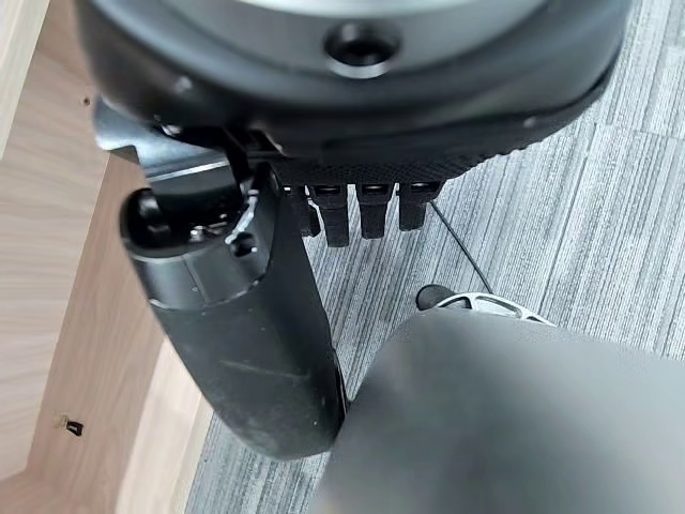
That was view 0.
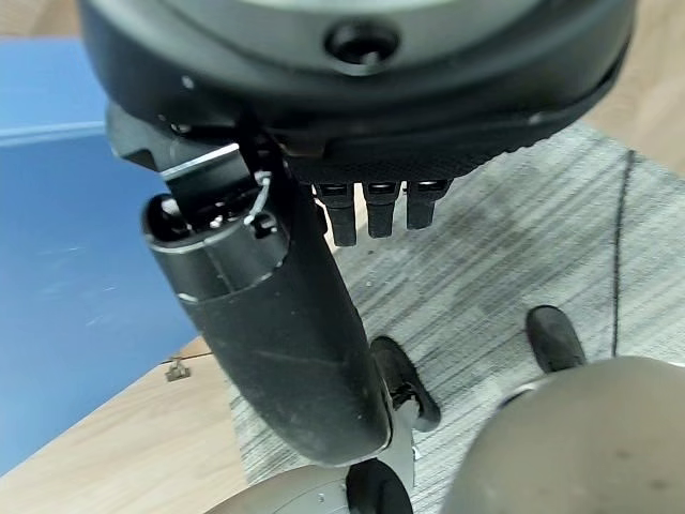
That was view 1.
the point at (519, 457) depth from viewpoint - 123 millimeters
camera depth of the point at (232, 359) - 81 millimeters
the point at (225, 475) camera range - 669 millimeters
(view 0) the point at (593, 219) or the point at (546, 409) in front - The point at (546, 409)
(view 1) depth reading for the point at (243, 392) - 90 millimeters
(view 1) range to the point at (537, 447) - 123 millimeters
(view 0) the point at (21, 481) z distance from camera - 547 millimeters
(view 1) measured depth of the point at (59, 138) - 124 millimeters
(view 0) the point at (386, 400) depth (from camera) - 85 millimeters
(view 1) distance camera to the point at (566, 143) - 513 millimeters
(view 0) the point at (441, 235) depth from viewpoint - 560 millimeters
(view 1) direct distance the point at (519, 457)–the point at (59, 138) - 215 millimeters
